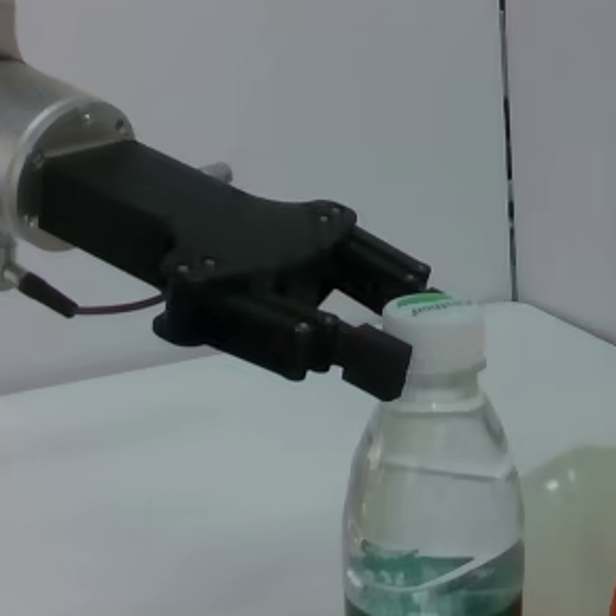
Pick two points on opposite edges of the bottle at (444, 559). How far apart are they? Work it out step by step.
Physical span: about 5.7 cm
Endpoints: (345, 559), (523, 559)
Span in pixels = 523 - 345 = 178 px
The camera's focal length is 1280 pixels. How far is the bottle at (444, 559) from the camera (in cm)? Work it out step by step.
Distance from the camera = focal length * physical span / span in pixels = 1280 * 5.7 / 178 = 41.0 cm
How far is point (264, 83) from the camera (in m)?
0.908
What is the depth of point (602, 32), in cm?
86.8
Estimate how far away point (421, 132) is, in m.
0.972
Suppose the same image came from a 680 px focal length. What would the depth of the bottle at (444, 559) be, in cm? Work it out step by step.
Distance from the camera = focal length * physical span / span in pixels = 680 * 5.7 / 178 = 21.8 cm
